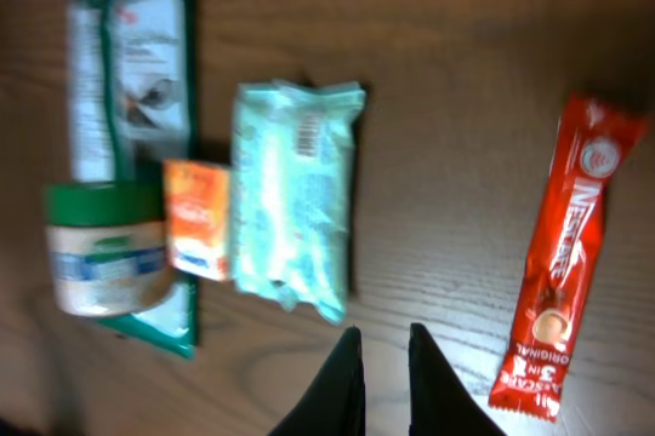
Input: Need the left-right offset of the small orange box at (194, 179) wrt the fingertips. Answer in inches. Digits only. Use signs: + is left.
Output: 4.6
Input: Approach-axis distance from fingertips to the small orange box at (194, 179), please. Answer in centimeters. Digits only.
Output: 16.3
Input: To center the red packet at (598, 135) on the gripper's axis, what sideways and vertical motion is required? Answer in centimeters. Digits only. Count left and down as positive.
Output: [-9.0, -3.5]
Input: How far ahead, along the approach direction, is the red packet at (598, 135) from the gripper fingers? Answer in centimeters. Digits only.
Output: 9.0
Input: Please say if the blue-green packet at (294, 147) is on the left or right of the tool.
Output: left
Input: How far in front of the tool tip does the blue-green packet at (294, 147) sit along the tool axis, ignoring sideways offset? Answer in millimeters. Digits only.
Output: 143
